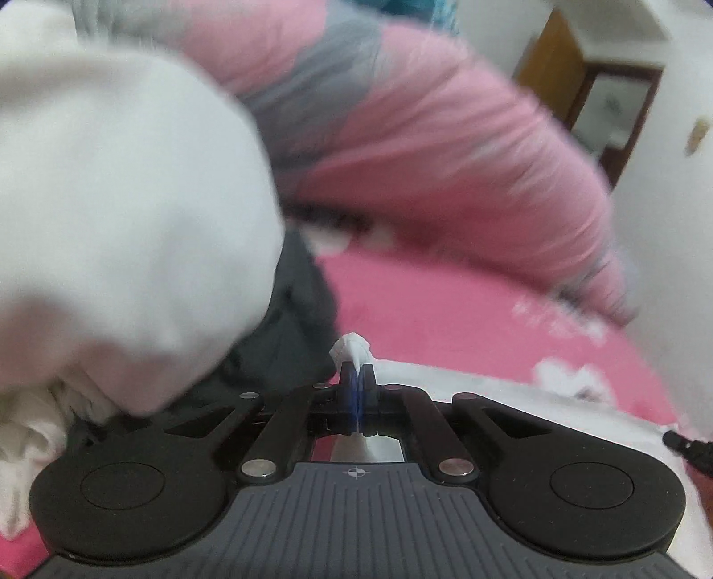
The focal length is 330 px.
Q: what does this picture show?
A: A black two-fingered gripper pinching a white cloth on a pink floral sheet, with heaps of fabric around it.
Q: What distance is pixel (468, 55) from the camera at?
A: 12.0 inches.
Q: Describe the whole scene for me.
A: A black gripper reaches over a pink surface with a white floral print, holding part of a white cloth. A large pink and grey fabric bundle sits behind it, with bulky white and dark fabric on the left. A pale wall and a brown-framed opening or mirror show in the background.
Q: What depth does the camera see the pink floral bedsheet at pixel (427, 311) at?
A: 13.3 inches.
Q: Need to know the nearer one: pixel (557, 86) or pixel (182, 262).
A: Pixel (182, 262).
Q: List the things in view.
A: Black gripper, white cloth, pink floral sheet, pink and grey fabric bundle, white fabric, dark fabric, pale wall, brown frame
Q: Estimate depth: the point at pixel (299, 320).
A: 7.4 inches.
